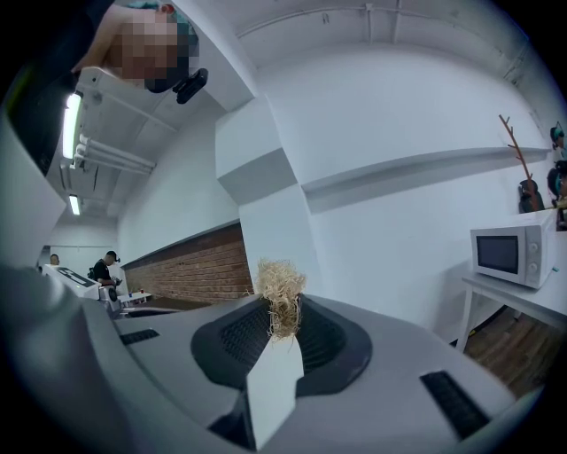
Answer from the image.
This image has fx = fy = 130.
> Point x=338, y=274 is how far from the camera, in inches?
~29 in
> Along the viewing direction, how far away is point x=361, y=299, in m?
~0.68 m
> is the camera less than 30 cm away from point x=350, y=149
nope
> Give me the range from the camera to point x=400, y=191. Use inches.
~26 in
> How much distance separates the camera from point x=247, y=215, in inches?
~31 in
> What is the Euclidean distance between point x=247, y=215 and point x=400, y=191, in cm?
~96 cm
